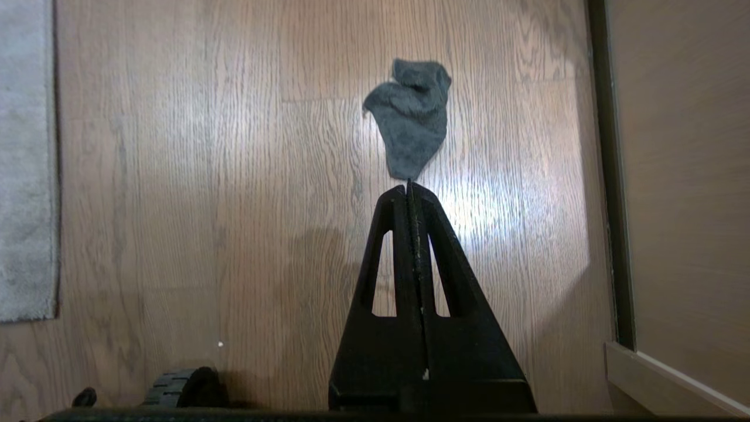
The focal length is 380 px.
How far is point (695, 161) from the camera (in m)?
0.400
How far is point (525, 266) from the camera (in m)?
0.579
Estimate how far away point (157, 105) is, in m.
0.634
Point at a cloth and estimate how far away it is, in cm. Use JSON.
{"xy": [413, 119], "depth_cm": 57.6}
